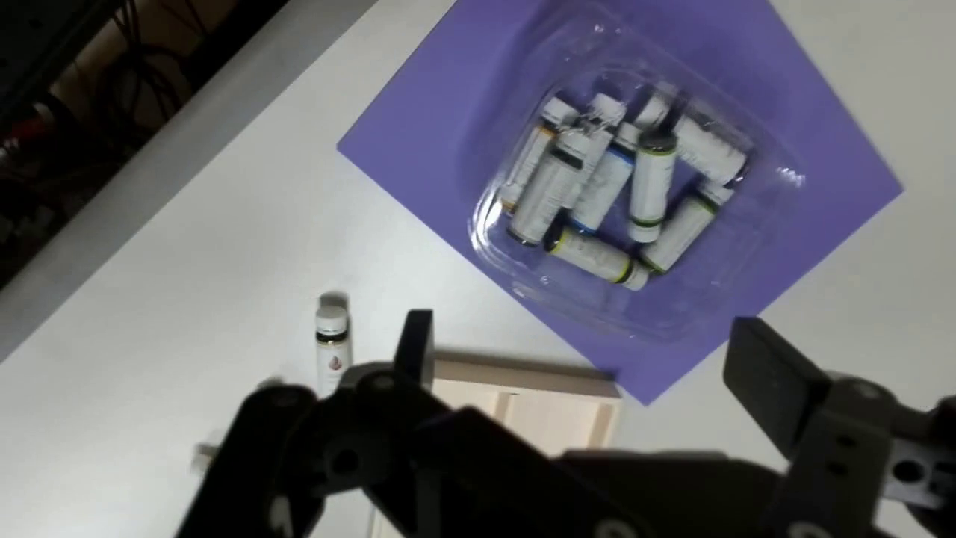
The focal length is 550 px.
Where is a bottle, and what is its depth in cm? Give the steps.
Position in the image: (559, 114)
Edge pixels: (499, 200), (566, 103)
Span in pixels = √((566 - 499)² + (200 - 103)²) = 118 px
True span ≈ 7.7 cm
Distance from the camera = focal length · true span / span in pixels = 550 · 7.7 / 118 = 35.9 cm
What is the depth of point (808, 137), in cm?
39.8
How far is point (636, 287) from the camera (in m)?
0.41
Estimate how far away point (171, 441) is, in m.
0.45
